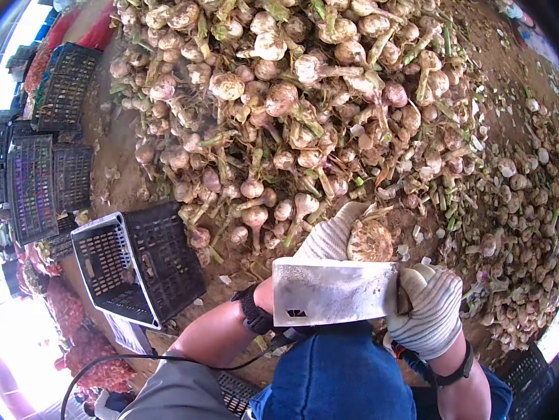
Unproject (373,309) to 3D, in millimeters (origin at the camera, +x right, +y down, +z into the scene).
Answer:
(87, 89, 166)

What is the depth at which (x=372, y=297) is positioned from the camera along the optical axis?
170mm

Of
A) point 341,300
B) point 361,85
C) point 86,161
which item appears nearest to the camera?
point 341,300

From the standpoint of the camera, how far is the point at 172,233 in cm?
53.5

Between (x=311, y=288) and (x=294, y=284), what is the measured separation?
1.5cm

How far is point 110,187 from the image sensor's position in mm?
663

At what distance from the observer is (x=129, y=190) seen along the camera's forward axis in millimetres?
642

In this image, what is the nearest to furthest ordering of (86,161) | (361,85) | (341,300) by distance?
(341,300) → (361,85) → (86,161)

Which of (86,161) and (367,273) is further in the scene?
(86,161)

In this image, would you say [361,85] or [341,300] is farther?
[361,85]

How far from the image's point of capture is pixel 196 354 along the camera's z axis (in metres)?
0.223

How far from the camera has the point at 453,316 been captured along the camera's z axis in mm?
154

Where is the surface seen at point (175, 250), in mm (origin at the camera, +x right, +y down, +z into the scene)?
(-283, 109, 530)

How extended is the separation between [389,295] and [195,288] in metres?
0.541

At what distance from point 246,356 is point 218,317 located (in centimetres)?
52.7

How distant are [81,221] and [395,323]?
1.208 metres

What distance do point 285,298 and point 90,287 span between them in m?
0.770

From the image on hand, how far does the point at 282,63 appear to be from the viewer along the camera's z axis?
0.294m

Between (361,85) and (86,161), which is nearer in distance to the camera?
(361,85)

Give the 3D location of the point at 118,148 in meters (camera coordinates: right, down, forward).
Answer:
(-0.638, -0.253, 0.652)

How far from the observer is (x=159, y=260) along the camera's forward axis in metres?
0.457

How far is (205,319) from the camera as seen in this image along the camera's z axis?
0.250 m

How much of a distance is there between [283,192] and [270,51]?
1.066 feet
